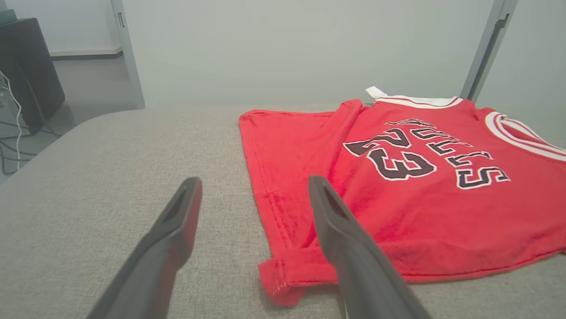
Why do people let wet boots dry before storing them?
Drying them first helps prevent mold and bad smells.
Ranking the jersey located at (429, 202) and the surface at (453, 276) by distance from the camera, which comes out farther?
jersey located at (429, 202)
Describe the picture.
A red jersey with black and white lettering lies partly folded on a light grey table, with two dark gripper fingers in front.
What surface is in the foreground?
a light grey, speckled tabletop
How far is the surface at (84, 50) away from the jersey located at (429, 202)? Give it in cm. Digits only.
282.7
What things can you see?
red jersey, grey table, gripper fingers, pale wall panel, dark object, cables
